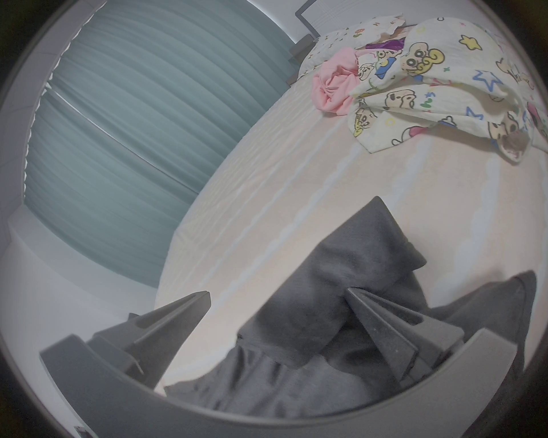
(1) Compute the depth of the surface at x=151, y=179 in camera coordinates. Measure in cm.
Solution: 108.9 cm
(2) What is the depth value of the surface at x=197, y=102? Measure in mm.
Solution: 925 mm
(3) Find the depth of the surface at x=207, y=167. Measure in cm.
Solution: 123.6 cm
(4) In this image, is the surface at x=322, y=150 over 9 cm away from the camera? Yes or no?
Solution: Yes
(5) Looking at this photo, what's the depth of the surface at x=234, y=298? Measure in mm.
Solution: 190 mm
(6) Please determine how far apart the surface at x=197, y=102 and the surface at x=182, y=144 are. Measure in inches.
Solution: 14.7 in
